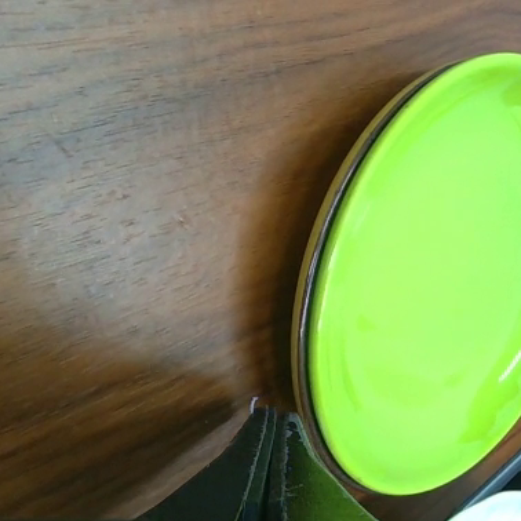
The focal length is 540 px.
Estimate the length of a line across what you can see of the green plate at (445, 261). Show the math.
Actual span ≈ 14.4 cm
Opposite edges: (377, 491), (510, 53)
Apparent span = sqrt((510 - 377)^2 + (491 - 53)^2) = 458 px
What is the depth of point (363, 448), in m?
0.18
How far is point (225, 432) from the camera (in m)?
0.16
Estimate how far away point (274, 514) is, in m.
0.08
